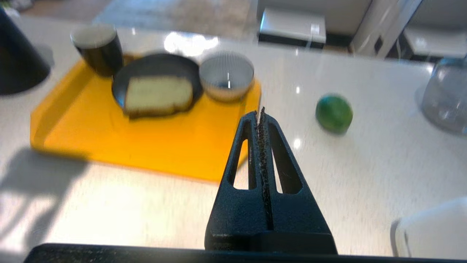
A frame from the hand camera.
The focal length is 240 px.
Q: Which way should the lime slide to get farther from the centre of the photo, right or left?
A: Right
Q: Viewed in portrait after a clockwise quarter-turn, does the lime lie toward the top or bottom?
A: Bottom
